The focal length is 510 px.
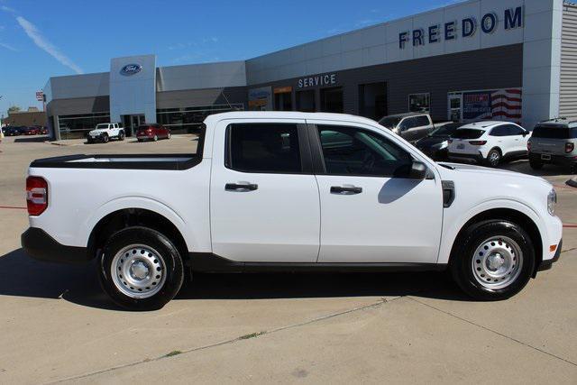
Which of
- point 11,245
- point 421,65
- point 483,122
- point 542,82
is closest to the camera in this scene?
point 11,245

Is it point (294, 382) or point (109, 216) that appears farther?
point (109, 216)

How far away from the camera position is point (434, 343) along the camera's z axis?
399 cm

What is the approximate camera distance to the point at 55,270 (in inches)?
243

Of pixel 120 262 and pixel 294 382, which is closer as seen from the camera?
pixel 294 382

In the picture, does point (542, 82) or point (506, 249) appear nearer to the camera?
point (506, 249)

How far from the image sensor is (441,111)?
2823 cm

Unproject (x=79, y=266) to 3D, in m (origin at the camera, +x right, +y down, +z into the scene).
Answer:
(-2.56, 0.91, 6.29)

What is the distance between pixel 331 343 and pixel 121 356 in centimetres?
160

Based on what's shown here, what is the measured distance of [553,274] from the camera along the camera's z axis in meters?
5.70

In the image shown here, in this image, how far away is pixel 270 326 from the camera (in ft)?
14.4

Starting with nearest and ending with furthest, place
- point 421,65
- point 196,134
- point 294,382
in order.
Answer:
point 294,382 < point 421,65 < point 196,134

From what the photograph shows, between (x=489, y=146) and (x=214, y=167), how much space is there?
560 inches

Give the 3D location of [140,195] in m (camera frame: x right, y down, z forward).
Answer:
(-1.35, 0.02, 4.66)

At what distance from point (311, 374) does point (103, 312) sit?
7.42 ft

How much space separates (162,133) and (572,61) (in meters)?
35.9

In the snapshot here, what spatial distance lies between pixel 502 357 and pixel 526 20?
23182 millimetres

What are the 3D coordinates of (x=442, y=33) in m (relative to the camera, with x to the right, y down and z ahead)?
(8.23, -8.50, 27.48)

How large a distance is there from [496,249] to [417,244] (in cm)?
77

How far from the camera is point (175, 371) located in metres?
3.63

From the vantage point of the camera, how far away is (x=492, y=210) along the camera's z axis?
4852 millimetres

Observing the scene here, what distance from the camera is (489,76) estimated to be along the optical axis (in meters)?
25.4

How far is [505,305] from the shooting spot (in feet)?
15.8
